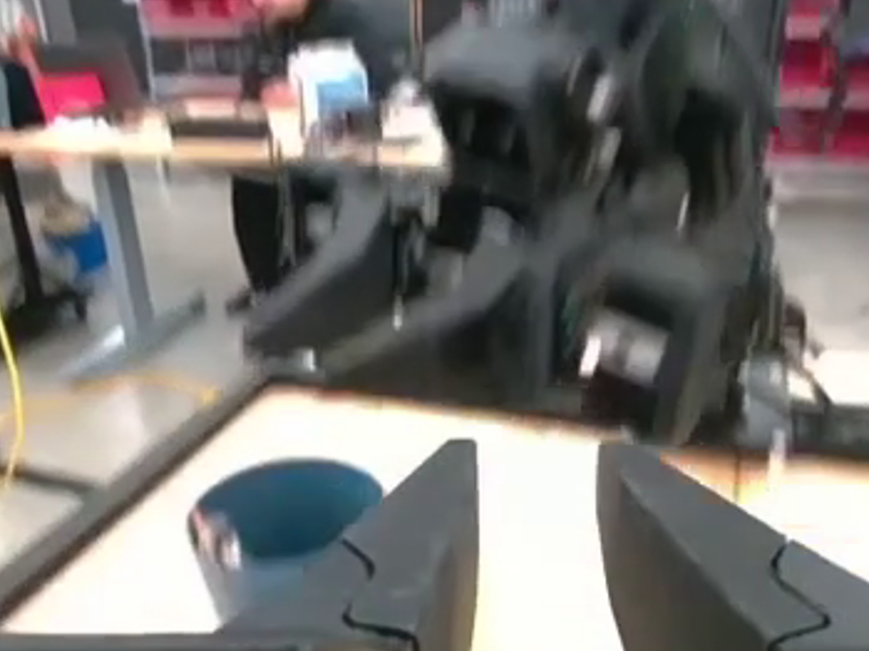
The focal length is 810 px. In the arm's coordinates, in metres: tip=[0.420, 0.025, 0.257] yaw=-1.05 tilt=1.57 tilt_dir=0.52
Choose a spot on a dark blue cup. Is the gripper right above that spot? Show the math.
Dark blue cup: at (271, 518)
Where the gripper would land: below the image
Gap right in the image ≈ -0.100 m
Gap up in the image ≈ 0.224 m
Image right, in the arm's axes = (cos(yaw), sin(yaw)) = (cos(-1.05), sin(-1.05)) = (0.498, -0.867)
Image up, in the arm's axes = (-sin(yaw), cos(yaw)) = (0.867, 0.498)
Move = gap right · image right + gap up · image up = -0.100 · (0.498, -0.867) + 0.224 · (0.867, 0.498) = (0.144, 0.198) m
Target = tip + move = (0.420, 0.025) + (0.144, 0.198) = (0.564, 0.223) m
Length of the move = √(0.144² + 0.198²) = 0.245 m
Lined up (within 0.02 m)? 0.245 ≥ 0.02, so no
